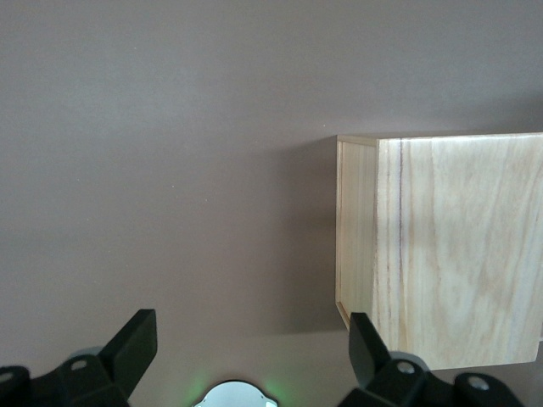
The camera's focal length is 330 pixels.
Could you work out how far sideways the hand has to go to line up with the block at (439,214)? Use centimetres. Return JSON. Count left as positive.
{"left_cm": -22.6}
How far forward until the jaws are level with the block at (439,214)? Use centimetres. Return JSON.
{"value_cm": 26.7}
